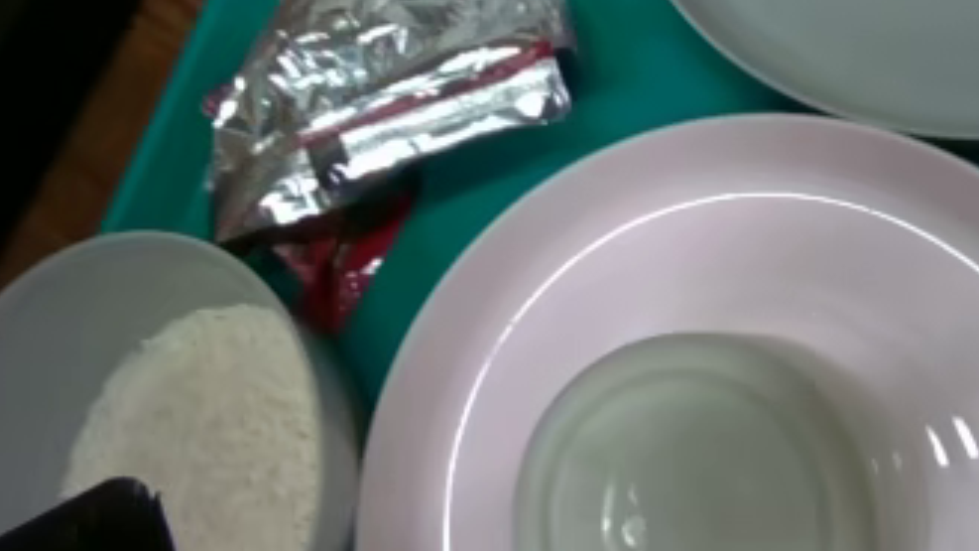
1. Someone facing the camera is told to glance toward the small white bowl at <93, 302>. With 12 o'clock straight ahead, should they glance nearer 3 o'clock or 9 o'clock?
3 o'clock
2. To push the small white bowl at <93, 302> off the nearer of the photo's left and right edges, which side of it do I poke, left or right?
Right
